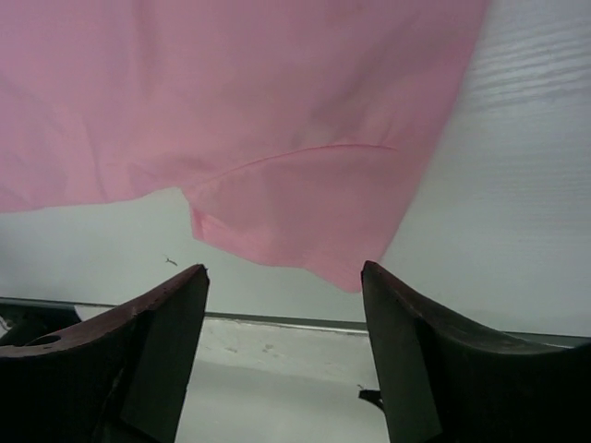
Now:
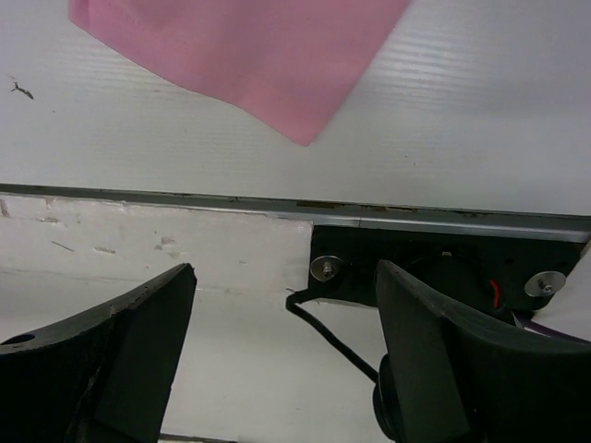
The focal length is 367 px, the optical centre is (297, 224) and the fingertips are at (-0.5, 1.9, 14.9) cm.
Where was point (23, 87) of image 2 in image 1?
[171, 259]
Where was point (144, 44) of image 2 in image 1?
[234, 243]
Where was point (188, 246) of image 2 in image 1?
[285, 351]
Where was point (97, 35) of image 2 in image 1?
[208, 242]
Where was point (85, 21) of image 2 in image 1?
[201, 235]
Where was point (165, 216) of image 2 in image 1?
[266, 330]
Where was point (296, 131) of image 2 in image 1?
[346, 282]
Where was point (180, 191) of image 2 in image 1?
[278, 315]
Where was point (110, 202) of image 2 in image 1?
[228, 320]
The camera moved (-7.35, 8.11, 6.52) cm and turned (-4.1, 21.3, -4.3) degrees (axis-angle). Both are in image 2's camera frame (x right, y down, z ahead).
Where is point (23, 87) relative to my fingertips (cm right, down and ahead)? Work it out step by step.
In image 1: (171, 259)
Lens distortion: small
Without the rotation = (171, 259) rotated by (4.1, -21.3, 4.3) degrees = (-15, 220)
Shift in y = 220 - 87 = 133 px
Pixels from centre = 220 - 224 = -4 px
Depth = (focal length * move down - pixels from centre * move ahead) / shift = (367 * 8.11 - (-4) * 6.52) / 133 = (2976.37 - (-26.08)) / 133 = 3002.45 / 133 = 22.6 cm
Right of the camera: about -17.1 cm
Down from the camera: about -8.6 cm
From the fingertips = (right, down, depth) - fingertips = (-17.1, -8.6, 22.6) - (-0.5, 1.9, 14.9) = (-16.6, -10.5, 7.7) cm
Between the fingers? no
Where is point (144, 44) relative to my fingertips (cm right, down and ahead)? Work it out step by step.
In image 1: (234, 243)
Lens distortion: small
Without the rotation = (234, 243) rotated by (4.1, -21.3, 4.3) degrees = (76, 206)
Shift in y = 206 - 44 = 162 px
Pixels from centre = 206 - 224 = -18 px
Depth = (focal length * move down - pixels from centre * move ahead) / shift = (367 * 8.11 - (-18) * 6.52) / 162 = (2976.37 - (-117.36)) / 162 = 3093.73 / 162 = 19.1 cm
Right of the camera: about -8.1 cm
Down from the camera: about -9.5 cm
From the fingertips = (right, down, depth) - fingertips = (-8.1, -9.5, 19.1) - (-0.5, 1.9, 14.9) = (-7.6, -11.4, 4.2) cm
Between the fingers? no
